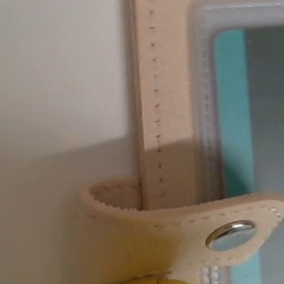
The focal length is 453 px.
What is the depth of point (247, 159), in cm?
9.2
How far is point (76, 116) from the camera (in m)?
0.085
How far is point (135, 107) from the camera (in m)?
0.088
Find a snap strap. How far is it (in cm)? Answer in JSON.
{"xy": [228, 228], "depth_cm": 8.9}
